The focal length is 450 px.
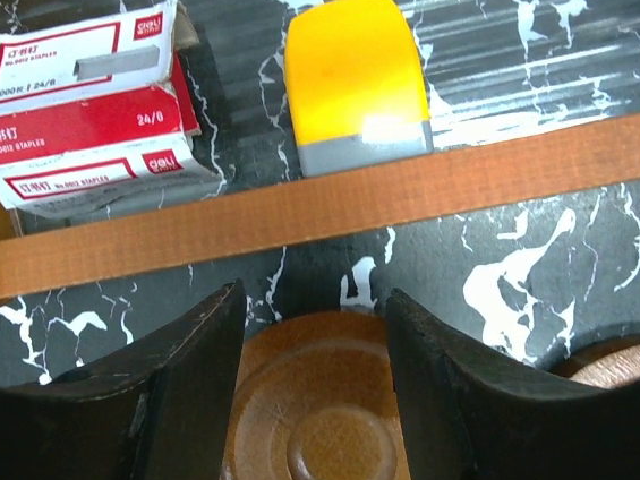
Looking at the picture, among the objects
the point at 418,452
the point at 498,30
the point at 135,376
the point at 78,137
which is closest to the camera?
the point at 135,376

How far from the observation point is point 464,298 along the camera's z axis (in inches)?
6.40

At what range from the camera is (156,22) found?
0.462ft

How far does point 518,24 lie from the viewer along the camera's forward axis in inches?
6.17

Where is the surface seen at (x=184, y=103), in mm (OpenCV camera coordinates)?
(-44, -44, 144)

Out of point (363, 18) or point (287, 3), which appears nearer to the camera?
point (363, 18)

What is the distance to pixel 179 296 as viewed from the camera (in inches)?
6.77

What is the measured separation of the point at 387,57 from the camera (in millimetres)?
137

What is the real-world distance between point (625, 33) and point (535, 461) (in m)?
0.16

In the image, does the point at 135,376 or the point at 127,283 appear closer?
the point at 135,376

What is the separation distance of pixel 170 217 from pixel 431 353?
0.10 metres

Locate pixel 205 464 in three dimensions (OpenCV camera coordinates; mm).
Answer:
(-27, 52, 102)

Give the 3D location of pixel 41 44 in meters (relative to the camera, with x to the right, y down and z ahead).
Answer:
(-0.092, -0.064, 0.145)

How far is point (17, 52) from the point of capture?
0.14m

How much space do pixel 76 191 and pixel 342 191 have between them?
0.09 metres

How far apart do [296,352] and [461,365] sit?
0.09 m

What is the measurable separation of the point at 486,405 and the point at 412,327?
0.154 feet

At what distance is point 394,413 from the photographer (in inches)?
6.30

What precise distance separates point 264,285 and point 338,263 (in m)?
0.03

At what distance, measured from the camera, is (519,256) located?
0.526 ft

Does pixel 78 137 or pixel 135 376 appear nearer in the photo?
pixel 135 376

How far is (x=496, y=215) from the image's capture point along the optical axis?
0.16 meters

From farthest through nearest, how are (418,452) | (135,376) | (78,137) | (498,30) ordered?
(498,30) → (78,137) → (418,452) → (135,376)
